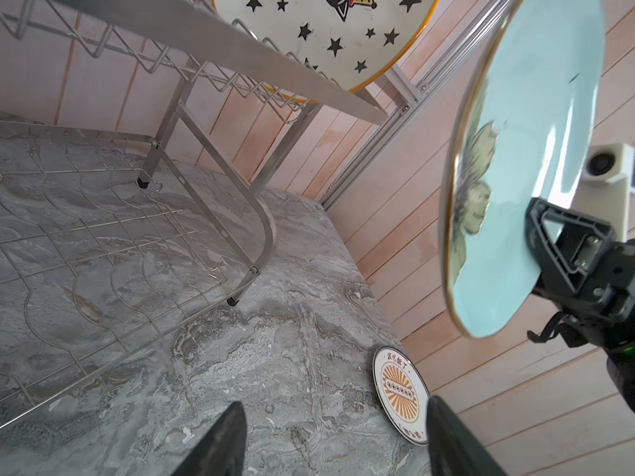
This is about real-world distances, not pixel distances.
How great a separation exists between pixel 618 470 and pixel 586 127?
647 millimetres

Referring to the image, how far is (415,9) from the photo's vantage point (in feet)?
0.775

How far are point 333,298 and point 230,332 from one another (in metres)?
0.254

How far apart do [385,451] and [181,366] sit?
338 millimetres

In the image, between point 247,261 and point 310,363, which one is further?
point 310,363

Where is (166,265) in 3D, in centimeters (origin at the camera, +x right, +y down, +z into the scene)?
(-20.7, 3.6, 41.2)

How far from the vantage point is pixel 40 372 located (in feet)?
0.878

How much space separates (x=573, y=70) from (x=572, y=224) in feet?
0.360

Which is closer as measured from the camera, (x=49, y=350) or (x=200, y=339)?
(x=49, y=350)

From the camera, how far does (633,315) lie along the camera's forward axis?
0.713 feet

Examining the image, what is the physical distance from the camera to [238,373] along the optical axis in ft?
1.238

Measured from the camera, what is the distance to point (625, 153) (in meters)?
0.229

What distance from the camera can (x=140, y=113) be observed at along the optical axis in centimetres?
49.0

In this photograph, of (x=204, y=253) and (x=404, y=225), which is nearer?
(x=204, y=253)

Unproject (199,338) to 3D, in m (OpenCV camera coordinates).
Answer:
(-0.150, 0.121, 0.375)

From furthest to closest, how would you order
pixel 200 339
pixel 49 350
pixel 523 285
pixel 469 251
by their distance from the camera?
pixel 200 339 → pixel 49 350 → pixel 523 285 → pixel 469 251

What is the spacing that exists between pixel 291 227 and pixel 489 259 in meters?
0.527

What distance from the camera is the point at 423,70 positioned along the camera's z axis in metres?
0.682

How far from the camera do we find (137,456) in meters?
0.270

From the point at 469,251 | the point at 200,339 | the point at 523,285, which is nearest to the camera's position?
the point at 469,251

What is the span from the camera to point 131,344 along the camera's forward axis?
32.4 cm

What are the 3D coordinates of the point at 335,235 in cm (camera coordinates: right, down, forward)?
(5.1, -0.4, 78.8)

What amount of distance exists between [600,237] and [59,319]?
49.2cm
